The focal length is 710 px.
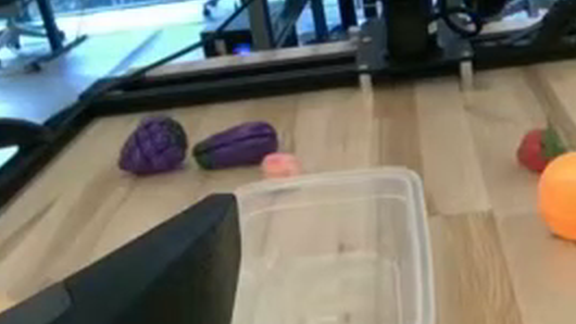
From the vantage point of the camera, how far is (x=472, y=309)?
383 millimetres

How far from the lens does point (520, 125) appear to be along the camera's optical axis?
0.59 m

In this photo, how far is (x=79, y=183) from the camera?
0.65m

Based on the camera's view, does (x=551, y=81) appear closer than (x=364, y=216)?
No

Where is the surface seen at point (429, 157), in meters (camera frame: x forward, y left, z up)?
(0.563, -0.115, 0.004)

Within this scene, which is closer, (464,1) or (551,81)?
(551,81)

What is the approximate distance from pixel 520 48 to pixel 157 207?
410mm

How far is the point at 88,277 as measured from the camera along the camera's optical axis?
80 millimetres

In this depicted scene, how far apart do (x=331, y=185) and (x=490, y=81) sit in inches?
12.69

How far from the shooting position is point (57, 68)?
13.641 ft

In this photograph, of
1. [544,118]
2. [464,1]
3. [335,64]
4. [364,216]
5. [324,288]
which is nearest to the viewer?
[324,288]

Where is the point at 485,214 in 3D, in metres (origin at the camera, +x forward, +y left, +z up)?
(0.469, -0.134, -0.035)

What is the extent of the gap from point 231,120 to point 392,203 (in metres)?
0.32

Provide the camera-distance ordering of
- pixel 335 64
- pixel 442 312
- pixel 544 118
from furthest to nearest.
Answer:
pixel 335 64 > pixel 544 118 > pixel 442 312

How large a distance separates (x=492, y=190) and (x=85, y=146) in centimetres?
42.4

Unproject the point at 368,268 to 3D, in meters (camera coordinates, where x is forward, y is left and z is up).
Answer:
(0.439, -0.051, -0.065)

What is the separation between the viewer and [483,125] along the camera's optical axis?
601mm

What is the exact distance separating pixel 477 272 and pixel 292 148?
0.26 meters

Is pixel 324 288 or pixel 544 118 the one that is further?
pixel 544 118

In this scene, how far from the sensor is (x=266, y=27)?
2.21 meters

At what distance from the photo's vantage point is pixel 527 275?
1.315 ft

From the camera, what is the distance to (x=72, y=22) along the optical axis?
14.027 ft

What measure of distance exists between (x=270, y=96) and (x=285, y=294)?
0.37 meters
